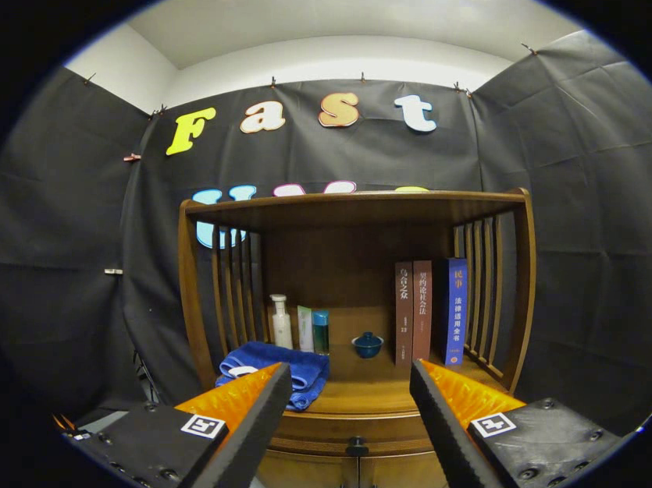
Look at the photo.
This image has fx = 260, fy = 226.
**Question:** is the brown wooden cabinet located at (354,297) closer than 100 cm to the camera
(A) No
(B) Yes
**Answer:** B

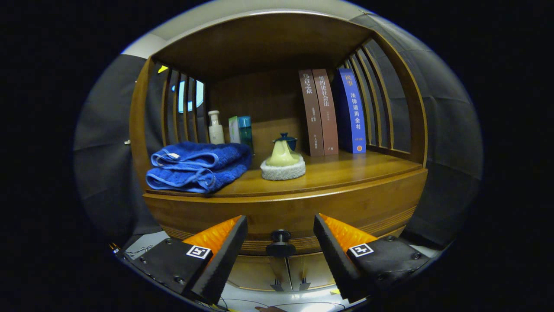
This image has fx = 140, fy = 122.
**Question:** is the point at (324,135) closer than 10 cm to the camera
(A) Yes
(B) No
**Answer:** B

